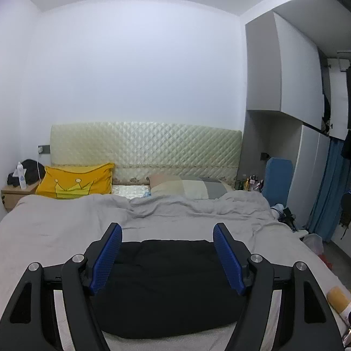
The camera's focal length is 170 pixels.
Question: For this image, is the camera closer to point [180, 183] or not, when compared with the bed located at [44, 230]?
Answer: No.

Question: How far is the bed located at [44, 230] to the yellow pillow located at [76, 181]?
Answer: Around 0.55 metres.

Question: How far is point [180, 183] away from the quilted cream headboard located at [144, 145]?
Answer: Around 0.45 metres.

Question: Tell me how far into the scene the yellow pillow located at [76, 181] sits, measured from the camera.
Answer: Around 1.11 metres.

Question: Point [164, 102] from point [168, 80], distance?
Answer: Around 0.21 metres.

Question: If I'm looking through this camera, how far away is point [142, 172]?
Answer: Around 1.40 metres.

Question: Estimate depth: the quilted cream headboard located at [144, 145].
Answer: Around 1.36 metres.

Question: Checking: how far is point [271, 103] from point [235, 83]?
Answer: Around 0.50 metres.

